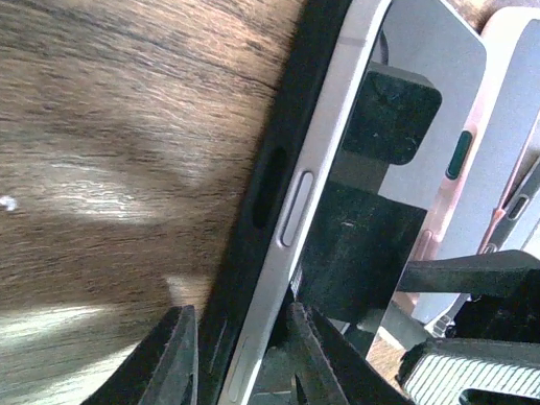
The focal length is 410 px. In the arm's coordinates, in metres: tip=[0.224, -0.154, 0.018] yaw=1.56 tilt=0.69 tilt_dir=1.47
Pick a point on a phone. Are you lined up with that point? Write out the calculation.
Phone: pixel (524, 38)
Going straight down, the gripper lands at: (242, 329)
Error right in the image: about 0.127 m
Error up in the image: about 0.052 m
Image right, in the arm's axes = (cos(yaw), sin(yaw)) = (cos(1.56), sin(1.56)) = (0.011, 1.000)
Image up, in the arm's axes = (-sin(yaw), cos(yaw)) = (-1.000, 0.011)
Move = error right * image right + error up * image up = 0.127 * (0.011, 1.000) + 0.052 * (-1.000, 0.011) = (-0.051, 0.128) m
Goal = tip + move = (0.224, -0.154) + (-0.051, 0.128) = (0.173, -0.026) m
Length of the move = sqrt((-0.051)^2 + 0.128^2) = 0.138 m
Lined up (within 0.02 m)? 0.138 >= 0.02, so no
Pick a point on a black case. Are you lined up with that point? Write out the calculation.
Black case: pixel (323, 17)
Going straight down, the gripper lands at: (242, 329)
Error right in the image: about 0.026 m
Error up in the image: about 0.066 m
Image right, in the arm's axes = (cos(yaw), sin(yaw)) = (cos(1.56), sin(1.56)) = (0.011, 1.000)
Image up, in the arm's axes = (-sin(yaw), cos(yaw)) = (-1.000, 0.011)
Move = error right * image right + error up * image up = 0.026 * (0.011, 1.000) + 0.066 * (-1.000, 0.011) = (-0.066, 0.027) m
Goal = tip + move = (0.224, -0.154) + (-0.066, 0.027) = (0.158, -0.127) m
Length of the move = sqrt((-0.066)^2 + 0.027^2) = 0.071 m
Lined up (within 0.02 m)? 0.071 >= 0.02, so no
